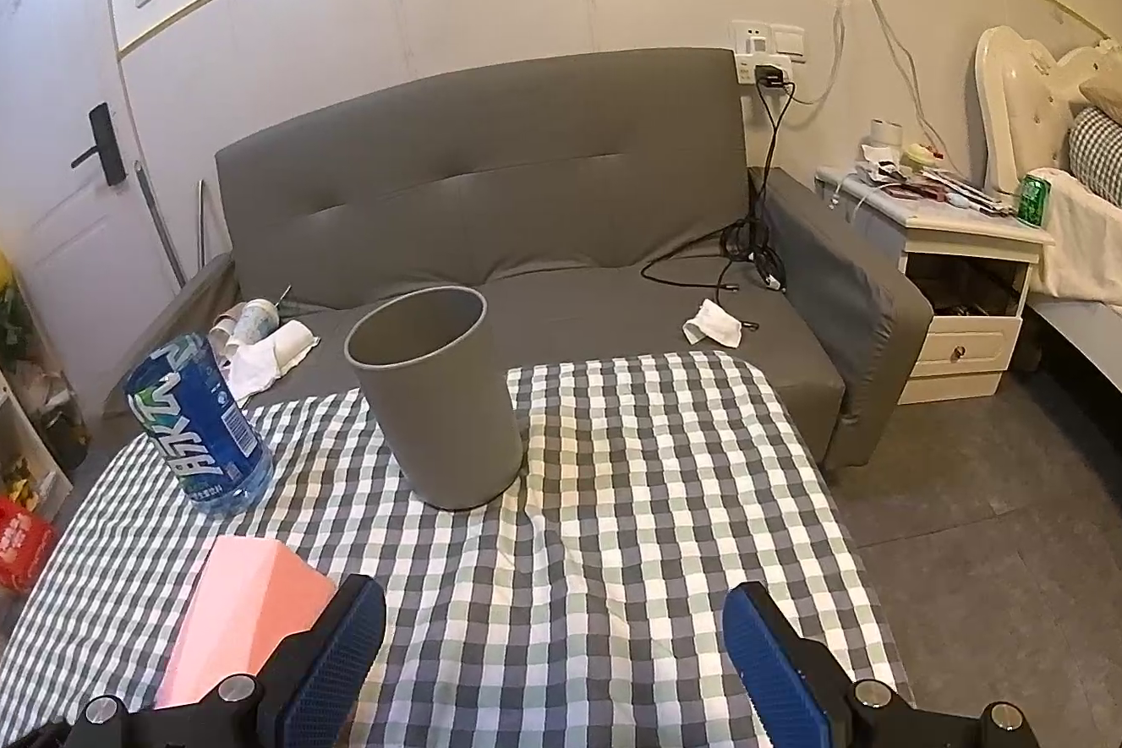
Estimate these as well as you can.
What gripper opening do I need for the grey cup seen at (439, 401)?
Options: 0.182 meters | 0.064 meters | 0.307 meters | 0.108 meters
0.064 meters

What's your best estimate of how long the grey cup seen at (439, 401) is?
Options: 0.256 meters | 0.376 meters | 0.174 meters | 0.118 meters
0.118 meters

